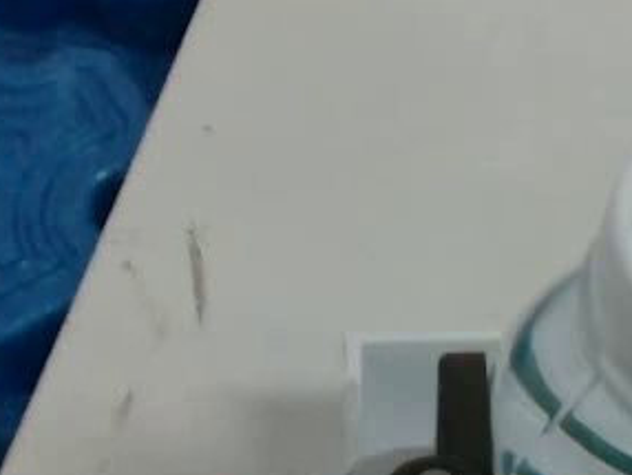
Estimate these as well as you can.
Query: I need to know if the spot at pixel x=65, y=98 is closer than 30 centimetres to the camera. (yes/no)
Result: no
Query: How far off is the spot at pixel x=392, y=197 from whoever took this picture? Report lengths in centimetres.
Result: 42.9 centimetres
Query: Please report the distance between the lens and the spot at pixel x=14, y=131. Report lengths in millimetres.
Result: 487 millimetres
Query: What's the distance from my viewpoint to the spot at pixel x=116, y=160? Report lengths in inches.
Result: 18.8 inches
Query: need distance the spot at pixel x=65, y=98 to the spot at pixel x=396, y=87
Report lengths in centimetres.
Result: 12.4 centimetres
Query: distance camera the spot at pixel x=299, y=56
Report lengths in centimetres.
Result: 46.3 centimetres
